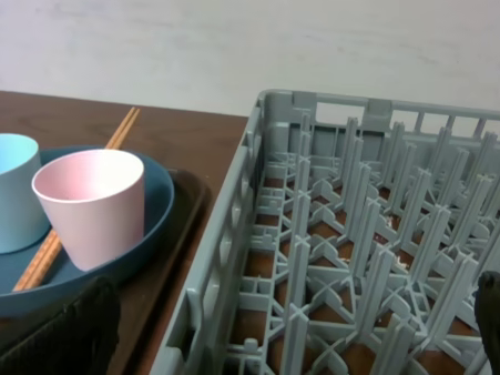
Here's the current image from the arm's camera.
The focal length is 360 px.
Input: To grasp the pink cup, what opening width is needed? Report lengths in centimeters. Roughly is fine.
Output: 7 cm.
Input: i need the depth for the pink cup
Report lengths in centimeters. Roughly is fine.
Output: 30 cm.
